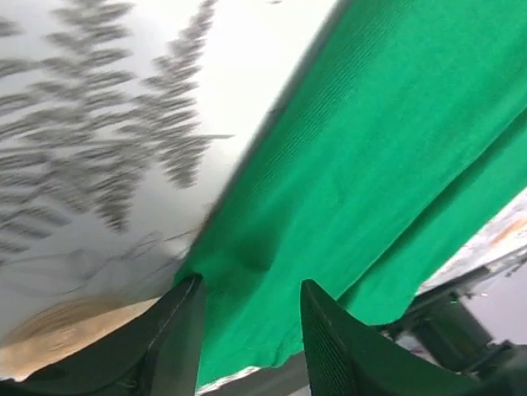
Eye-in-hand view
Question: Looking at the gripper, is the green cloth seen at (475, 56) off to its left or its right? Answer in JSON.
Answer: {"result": "right"}

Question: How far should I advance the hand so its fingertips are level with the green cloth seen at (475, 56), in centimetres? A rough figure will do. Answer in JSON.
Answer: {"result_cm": 4}

